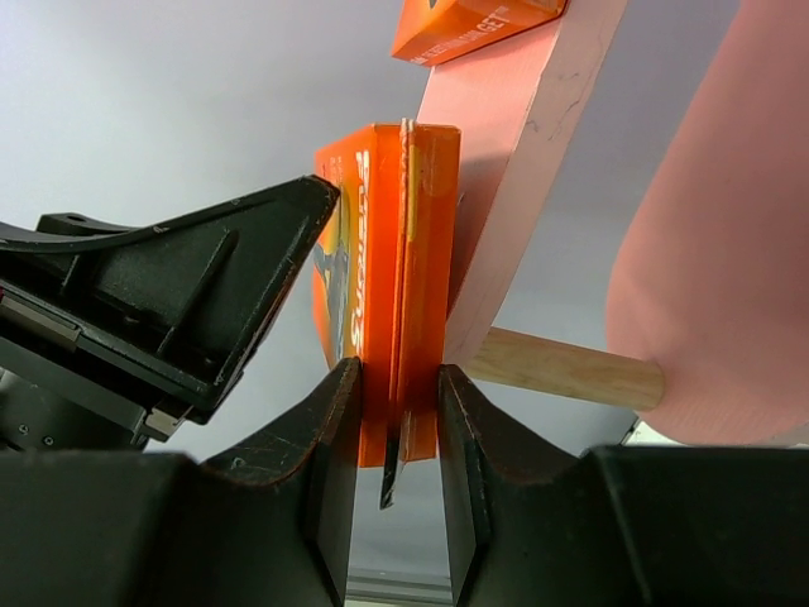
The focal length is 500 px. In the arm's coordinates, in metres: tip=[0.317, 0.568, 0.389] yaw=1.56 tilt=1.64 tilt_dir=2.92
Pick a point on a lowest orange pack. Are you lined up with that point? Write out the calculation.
Lowest orange pack: at (383, 249)
Going straight down, the gripper lands: right of the image
Error right in the image ~ 0.044 m (as if seen from straight overhead; perspective puts the point's pixel left of the landing spot)
Error up in the image ~ -0.012 m
Image right, in the arm's axes = (cos(yaw), sin(yaw)) = (cos(1.56), sin(1.56)) = (0.011, 1.000)
Image up, in the arm's axes = (-sin(yaw), cos(yaw)) = (-1.000, 0.011)
Move = error right * image right + error up * image up = 0.044 * (0.011, 1.000) + (-0.012) * (-1.000, 0.011) = (0.012, 0.044) m
New position = tip + move = (0.317, 0.568) + (0.012, 0.044) = (0.329, 0.612) m
Length of the move = sqrt(0.012**2 + 0.044**2) = 0.046 m
Lined up (within 0.02 m)? 0.046 >= 0.02, so no
